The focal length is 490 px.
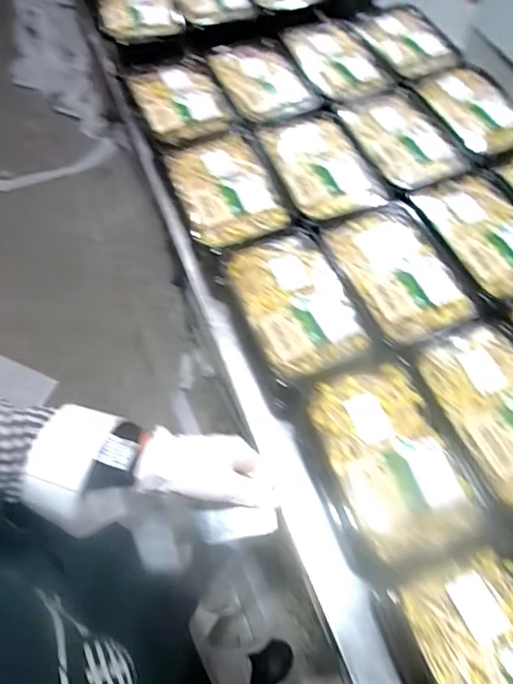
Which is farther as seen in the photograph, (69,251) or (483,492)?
(69,251)

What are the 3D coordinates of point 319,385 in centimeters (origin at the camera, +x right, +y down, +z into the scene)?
(6.3, 4.3, 48.6)

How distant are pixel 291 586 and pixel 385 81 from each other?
1.132 meters

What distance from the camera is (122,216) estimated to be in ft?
6.263

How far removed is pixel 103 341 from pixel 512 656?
160.7 centimetres

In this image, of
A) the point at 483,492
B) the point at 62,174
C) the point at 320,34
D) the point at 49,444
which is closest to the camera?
the point at 49,444

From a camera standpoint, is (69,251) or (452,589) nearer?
(452,589)

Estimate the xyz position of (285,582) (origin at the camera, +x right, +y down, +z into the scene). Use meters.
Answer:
(0.074, 0.609, 1.237)

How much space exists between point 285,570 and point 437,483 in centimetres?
92.0

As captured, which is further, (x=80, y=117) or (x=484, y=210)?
(x=80, y=117)

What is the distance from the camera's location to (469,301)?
54.6 cm

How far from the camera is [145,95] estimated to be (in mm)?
722

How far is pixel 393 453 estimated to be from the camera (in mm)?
450

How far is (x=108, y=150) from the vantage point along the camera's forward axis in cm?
208.2

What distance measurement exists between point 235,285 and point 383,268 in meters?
0.172

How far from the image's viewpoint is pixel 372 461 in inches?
17.61

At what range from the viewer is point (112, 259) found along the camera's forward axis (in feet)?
5.907

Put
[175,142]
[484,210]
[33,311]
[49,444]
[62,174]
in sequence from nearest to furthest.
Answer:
[49,444] < [484,210] < [175,142] < [33,311] < [62,174]

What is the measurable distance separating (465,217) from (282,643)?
109.9cm

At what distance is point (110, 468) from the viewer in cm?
38.6

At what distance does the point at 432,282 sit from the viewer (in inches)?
21.81

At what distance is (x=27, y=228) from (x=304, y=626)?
1677 millimetres

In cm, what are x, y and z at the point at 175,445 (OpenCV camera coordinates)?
(-6.8, 8.7, 40.9)
